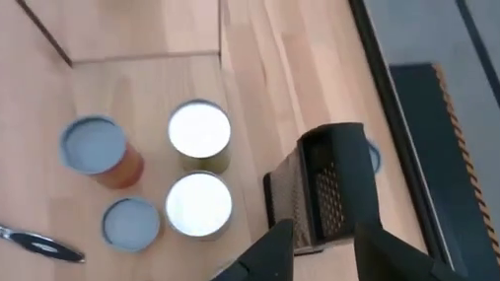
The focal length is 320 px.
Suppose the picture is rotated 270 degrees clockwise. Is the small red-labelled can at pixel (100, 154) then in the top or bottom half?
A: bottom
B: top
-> A
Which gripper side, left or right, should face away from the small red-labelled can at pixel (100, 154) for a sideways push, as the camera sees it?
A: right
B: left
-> A
